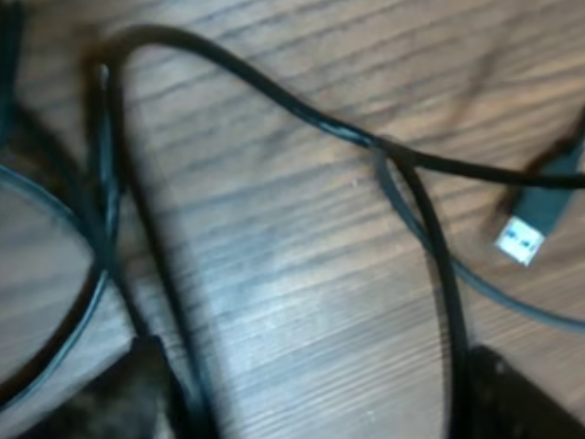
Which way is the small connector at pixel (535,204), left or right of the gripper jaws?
Right
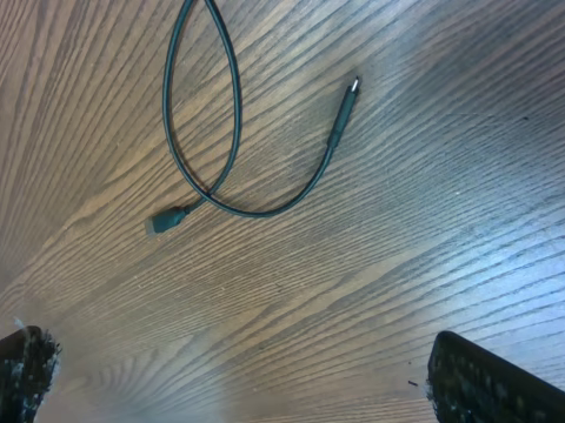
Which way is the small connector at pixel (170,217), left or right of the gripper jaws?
Left
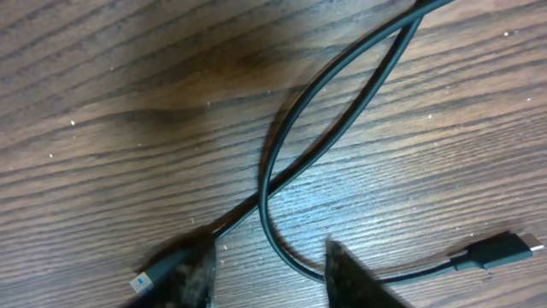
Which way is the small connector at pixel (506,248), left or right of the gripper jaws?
Right
